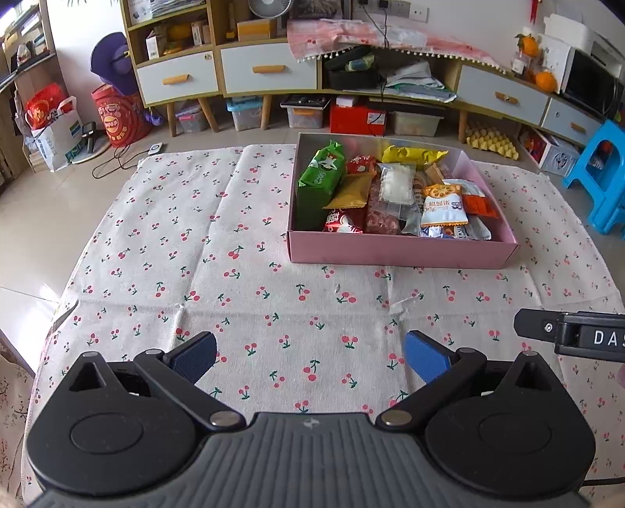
> I'd like the distance from the camera to the point at column 472, row 245.
Roughly 10.3 inches.
> I'd like the distance from the camera to the point at column 347, row 337.
Roughly 9.7 inches.
> I'd like the distance from the camera to the point at column 390, row 129.
Roughly 43.7 inches.
> I'd like the distance from the camera to the point at column 491, row 118.
Roughly 44.9 inches.
> I'd like the distance from the camera to the point at column 80, row 122.
Roughly 43.4 inches.
> I'd like the distance from the camera to the point at column 436, row 138.
Roughly 43.3 inches.
